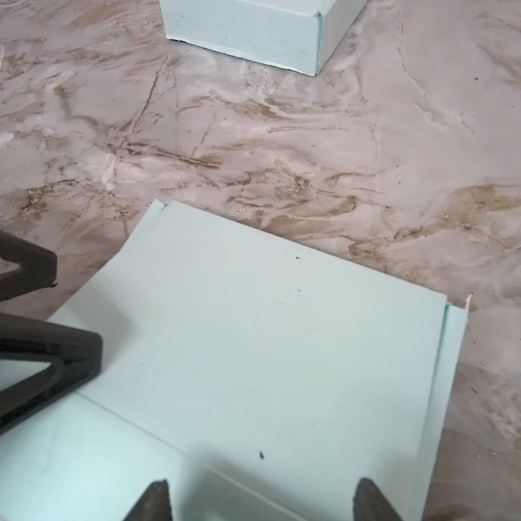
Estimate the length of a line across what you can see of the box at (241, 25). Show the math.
Real size ≈ 16.0 cm
Edge pixels: (164, 25), (350, 25)
Apparent size = 350 − 164 = 186 px
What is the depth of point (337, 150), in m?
0.252
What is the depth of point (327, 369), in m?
0.132
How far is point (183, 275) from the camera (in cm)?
15.9
